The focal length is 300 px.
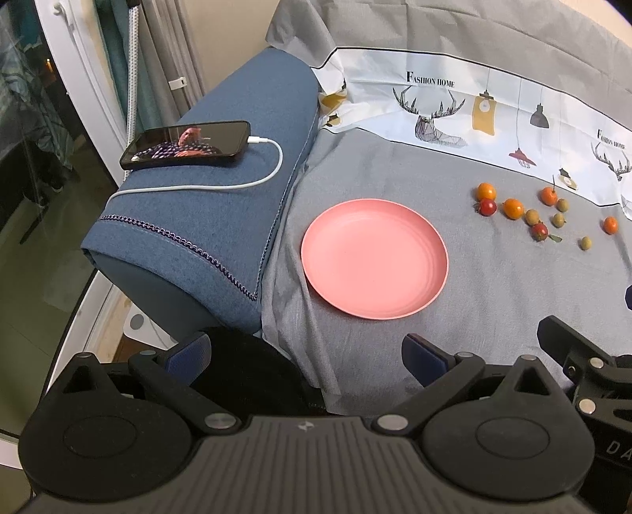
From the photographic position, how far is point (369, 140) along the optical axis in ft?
1.86

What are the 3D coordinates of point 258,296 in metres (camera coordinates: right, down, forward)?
(-0.059, 0.038, 0.344)

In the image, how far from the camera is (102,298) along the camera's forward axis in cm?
91.0

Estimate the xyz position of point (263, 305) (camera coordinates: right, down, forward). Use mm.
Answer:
(-54, 49, 348)

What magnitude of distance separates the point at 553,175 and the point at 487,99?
0.25 meters

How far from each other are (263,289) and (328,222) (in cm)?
14.2

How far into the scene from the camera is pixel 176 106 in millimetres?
740

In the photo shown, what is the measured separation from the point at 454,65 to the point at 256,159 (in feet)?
1.91

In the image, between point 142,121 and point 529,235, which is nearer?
point 529,235

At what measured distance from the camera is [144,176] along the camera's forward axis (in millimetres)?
294

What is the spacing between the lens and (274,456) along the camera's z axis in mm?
49

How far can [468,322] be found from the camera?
342mm

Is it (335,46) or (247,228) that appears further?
(335,46)

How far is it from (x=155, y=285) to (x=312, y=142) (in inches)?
17.77

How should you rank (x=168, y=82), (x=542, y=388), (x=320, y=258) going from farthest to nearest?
(x=168, y=82)
(x=320, y=258)
(x=542, y=388)

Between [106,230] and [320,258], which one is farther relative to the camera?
[320,258]

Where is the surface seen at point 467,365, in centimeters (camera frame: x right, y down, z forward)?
(5.4, 3.5, 8.5)

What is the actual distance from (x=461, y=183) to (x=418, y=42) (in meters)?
0.38

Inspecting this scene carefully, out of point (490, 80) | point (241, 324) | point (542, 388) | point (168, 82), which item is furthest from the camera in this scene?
point (168, 82)

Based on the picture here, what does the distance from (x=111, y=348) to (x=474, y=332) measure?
1048 millimetres

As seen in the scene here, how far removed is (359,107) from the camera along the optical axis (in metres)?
0.65

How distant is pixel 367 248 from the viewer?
16.15 inches

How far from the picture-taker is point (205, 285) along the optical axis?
0.845 feet
